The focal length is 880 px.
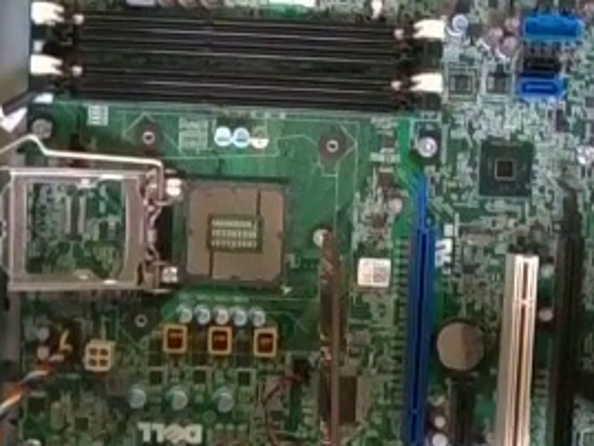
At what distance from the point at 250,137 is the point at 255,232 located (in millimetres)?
38

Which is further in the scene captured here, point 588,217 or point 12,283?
point 588,217

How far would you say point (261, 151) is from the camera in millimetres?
356

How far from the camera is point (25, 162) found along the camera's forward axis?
0.333 metres

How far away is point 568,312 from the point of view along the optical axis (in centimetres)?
35.9

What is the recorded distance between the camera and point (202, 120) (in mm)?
355

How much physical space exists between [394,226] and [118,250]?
0.371 feet

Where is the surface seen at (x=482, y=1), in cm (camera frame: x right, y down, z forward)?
(7.5, -9.0, 35.9)

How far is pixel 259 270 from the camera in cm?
35.5

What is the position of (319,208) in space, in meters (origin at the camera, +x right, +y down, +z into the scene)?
(0.009, -0.006, 0.358)

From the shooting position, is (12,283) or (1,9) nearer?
(12,283)

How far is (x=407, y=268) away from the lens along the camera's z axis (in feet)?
1.183

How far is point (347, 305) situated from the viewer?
0.360m

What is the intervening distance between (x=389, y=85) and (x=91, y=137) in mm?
121

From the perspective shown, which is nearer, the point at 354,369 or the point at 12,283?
the point at 12,283

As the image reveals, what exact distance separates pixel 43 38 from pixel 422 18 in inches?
5.92

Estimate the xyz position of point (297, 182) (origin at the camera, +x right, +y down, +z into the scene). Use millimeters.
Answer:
(0, -17, 357)

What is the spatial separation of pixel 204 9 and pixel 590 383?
220 mm

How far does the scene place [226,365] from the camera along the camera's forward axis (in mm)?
357

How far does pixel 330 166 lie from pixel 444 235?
0.180ft

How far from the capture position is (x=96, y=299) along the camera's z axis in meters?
0.353
